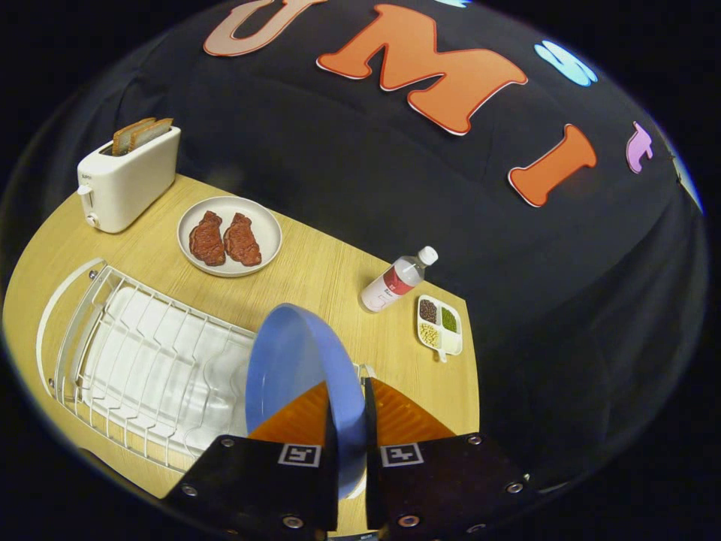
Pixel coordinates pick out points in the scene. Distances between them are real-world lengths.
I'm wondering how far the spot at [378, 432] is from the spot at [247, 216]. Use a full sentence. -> The Euclidean distance from the spot at [247, 216] to the spot at [378, 432] measures 45.8 centimetres.
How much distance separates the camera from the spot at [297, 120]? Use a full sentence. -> The distance from the camera to the spot at [297, 120] is 39.9 centimetres.
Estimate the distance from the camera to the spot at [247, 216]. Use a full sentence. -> The distance between the lens and the spot at [247, 216] is 42.8 centimetres.
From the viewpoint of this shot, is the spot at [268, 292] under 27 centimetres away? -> No.
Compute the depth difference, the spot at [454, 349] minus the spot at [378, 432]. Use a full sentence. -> Depth-wise, the spot at [454, 349] exceeds the spot at [378, 432] by 42.0 centimetres.
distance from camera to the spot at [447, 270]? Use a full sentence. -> The distance between the lens and the spot at [447, 270] is 67.4 centimetres.
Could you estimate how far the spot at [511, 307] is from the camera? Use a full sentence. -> Measured from the camera, the spot at [511, 307] is 76.3 centimetres away.
